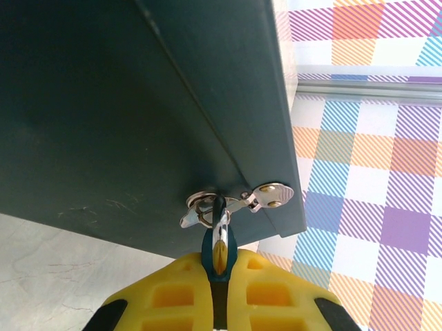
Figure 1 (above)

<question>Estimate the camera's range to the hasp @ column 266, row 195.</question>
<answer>9.0cm.</answer>
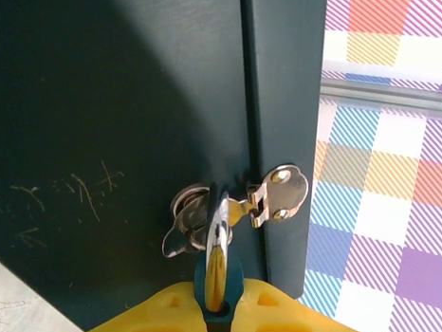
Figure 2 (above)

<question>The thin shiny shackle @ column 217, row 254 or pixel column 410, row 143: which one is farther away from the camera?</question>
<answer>Pixel column 410, row 143.</answer>
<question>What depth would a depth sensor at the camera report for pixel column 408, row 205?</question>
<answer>69.7cm.</answer>
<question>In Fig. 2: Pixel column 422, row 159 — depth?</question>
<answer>72.1cm.</answer>
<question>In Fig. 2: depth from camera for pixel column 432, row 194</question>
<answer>69.2cm.</answer>
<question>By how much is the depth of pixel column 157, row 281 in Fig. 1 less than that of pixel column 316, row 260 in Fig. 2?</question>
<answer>63.3cm.</answer>
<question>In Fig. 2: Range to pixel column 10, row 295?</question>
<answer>19.1cm.</answer>
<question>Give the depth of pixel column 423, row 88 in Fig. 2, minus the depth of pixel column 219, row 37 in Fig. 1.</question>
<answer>69.0cm.</answer>
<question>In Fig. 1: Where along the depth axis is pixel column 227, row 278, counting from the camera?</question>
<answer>7.4cm.</answer>
